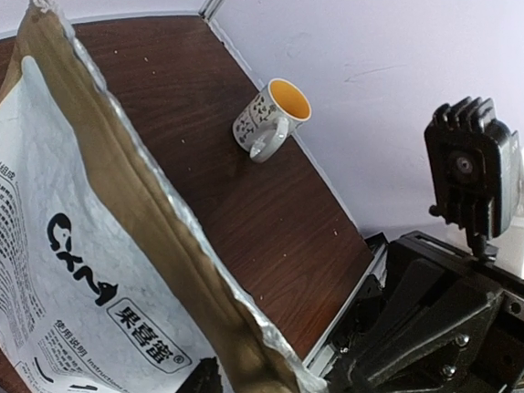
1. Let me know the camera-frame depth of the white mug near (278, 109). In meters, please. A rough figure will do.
~0.44m
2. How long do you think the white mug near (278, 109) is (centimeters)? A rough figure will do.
~14cm
